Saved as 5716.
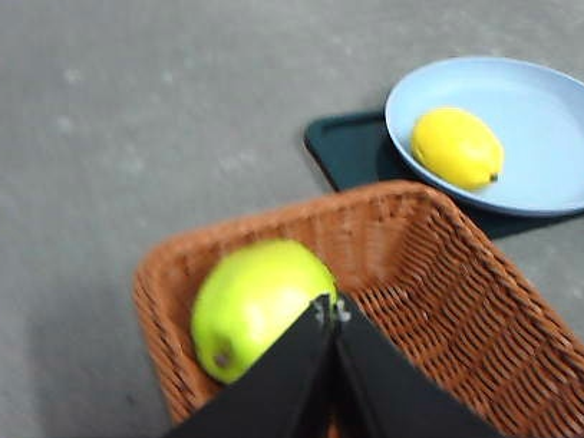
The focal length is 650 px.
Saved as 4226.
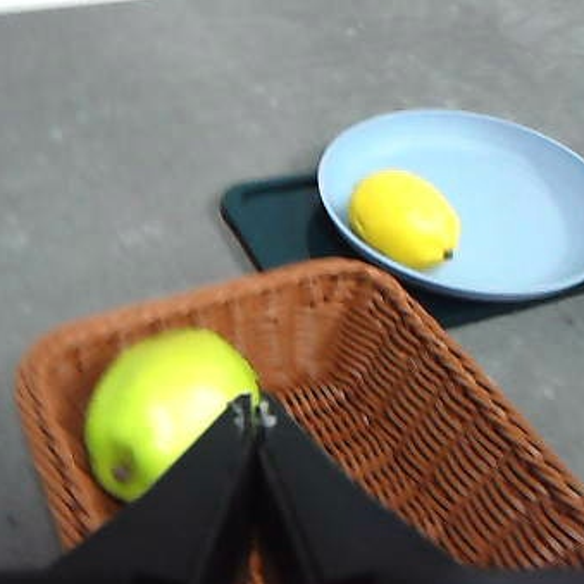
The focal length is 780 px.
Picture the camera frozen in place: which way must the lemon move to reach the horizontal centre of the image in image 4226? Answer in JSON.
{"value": "left"}
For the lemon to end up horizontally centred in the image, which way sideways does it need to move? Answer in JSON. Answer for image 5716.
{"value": "left"}
